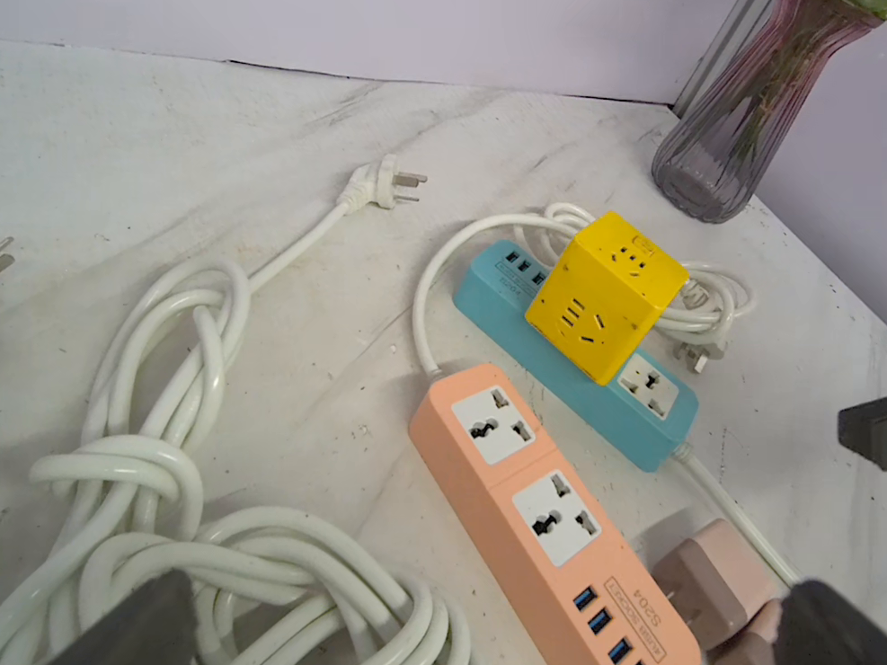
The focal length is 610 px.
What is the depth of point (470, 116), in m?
0.575
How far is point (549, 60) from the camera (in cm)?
64.7
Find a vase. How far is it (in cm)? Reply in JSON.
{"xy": [714, 154], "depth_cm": 58.9}
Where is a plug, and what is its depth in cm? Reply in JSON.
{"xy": [714, 580], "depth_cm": 29.0}
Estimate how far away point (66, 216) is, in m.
0.319
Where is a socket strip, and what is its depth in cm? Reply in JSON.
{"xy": [618, 648], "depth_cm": 24.8}
